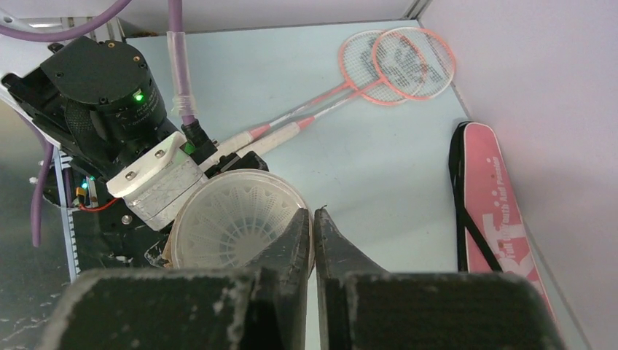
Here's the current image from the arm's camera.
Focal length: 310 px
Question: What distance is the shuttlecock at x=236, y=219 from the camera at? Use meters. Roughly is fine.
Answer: 0.16 m

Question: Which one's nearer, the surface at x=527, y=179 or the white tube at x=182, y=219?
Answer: the white tube at x=182, y=219

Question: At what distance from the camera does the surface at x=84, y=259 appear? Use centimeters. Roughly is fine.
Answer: 45 cm

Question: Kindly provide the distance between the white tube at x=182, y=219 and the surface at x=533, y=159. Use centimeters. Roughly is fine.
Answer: 76 cm

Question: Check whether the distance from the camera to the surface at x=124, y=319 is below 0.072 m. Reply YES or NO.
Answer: YES

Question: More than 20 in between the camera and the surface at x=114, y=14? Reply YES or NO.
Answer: NO

